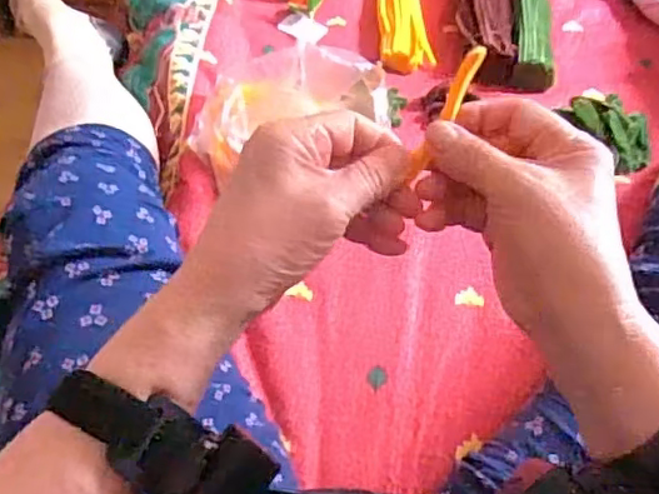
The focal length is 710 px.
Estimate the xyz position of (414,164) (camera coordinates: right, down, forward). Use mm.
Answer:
(42, -41, 351)

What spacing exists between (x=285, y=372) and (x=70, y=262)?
201mm

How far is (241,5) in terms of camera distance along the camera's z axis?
3.095 ft

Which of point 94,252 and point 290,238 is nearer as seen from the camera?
point 290,238

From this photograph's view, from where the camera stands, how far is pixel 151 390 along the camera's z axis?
29.7 cm

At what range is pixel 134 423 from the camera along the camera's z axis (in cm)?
29.3

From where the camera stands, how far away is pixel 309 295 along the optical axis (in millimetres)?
664

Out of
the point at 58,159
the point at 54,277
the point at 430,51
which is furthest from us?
the point at 430,51

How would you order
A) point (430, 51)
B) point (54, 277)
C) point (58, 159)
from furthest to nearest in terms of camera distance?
point (430, 51)
point (58, 159)
point (54, 277)

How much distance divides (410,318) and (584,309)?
358 millimetres

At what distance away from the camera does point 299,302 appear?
0.658m

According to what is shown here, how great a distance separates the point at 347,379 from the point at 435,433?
0.086m

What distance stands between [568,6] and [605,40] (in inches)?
3.33

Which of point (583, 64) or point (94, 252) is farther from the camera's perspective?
point (583, 64)

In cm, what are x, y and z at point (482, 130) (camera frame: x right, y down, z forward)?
(7.4, -5.7, 34.5)

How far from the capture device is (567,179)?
1.018 ft

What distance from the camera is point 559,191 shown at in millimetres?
306

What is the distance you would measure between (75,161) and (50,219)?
8.2 cm

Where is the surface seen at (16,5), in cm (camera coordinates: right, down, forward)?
(-42.0, -32.3, 93.8)

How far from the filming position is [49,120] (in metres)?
0.758

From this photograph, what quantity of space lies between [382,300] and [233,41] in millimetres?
417

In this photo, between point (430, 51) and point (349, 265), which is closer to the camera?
point (349, 265)

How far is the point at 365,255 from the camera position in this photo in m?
0.704
